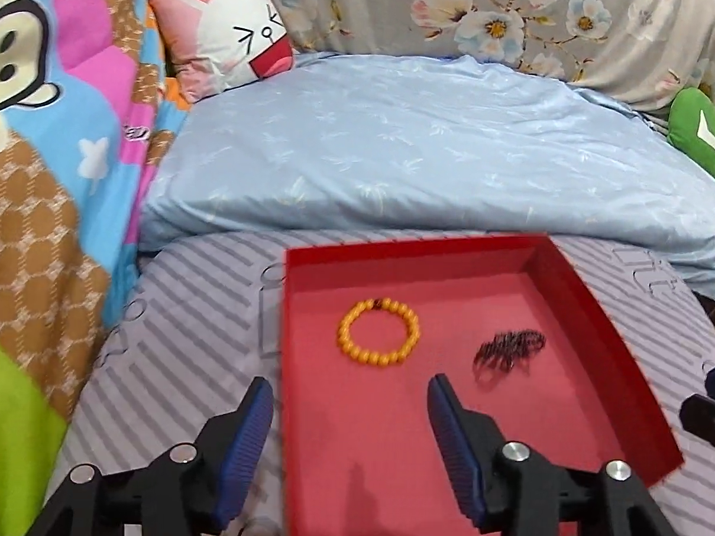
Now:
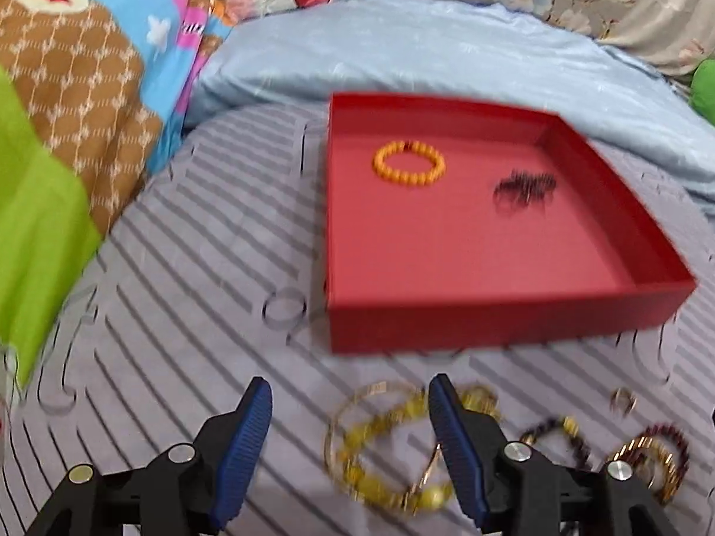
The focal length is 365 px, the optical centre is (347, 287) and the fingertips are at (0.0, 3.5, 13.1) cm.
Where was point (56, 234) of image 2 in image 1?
[20, 438]
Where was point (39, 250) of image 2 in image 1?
[8, 455]
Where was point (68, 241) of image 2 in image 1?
[32, 443]
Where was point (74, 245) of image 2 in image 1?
[39, 445]
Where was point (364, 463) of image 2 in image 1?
out of view
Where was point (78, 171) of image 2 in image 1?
[25, 367]
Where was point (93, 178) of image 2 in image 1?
[42, 369]
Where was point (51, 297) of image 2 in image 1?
[31, 497]
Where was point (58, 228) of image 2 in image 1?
[19, 433]
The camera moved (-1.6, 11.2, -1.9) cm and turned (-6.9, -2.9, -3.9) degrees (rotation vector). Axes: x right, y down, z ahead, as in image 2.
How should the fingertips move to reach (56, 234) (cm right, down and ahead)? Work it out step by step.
Match in image 1: (20, 438)
Lens distortion: too large to triangulate
Depth by eye ≈ 20.6 cm
Right of the camera ≈ -21.8 cm
Down from the camera ≈ -3.9 cm
Offset = (right, down, depth) - fingertips = (-21.8, -3.9, 20.6) - (0.0, 3.5, 13.1) = (-21.8, -7.4, 7.5) cm
Would closing now pinch that exact spot? no
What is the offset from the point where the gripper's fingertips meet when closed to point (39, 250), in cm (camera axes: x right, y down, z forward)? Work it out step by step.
Match in image 1: (8, 455)
Lens distortion: too large to triangulate
Depth by eye ≈ 19.5 cm
Right of the camera ≈ -22.6 cm
Down from the camera ≈ -2.7 cm
Offset = (right, down, depth) - fingertips = (-22.6, -2.7, 19.5) - (0.0, 3.5, 13.1) = (-22.6, -6.2, 6.4) cm
Would closing now pinch that exact spot? no
